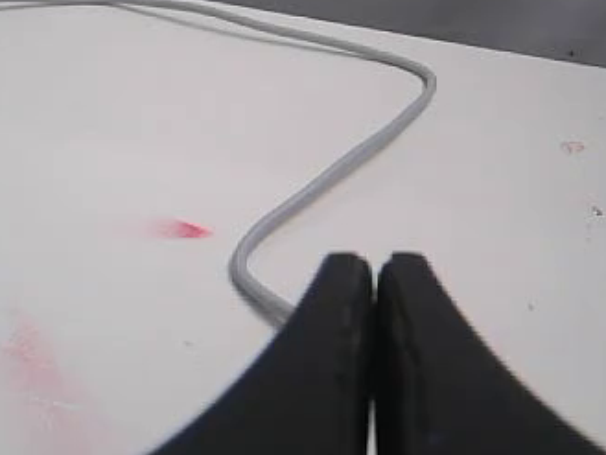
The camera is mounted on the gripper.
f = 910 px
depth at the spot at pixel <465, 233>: 45.5 cm
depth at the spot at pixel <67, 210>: 45.0 cm
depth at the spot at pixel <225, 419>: 7.9 cm
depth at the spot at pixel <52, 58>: 57.8 cm
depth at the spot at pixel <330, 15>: 92.7 cm
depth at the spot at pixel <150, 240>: 43.6 cm
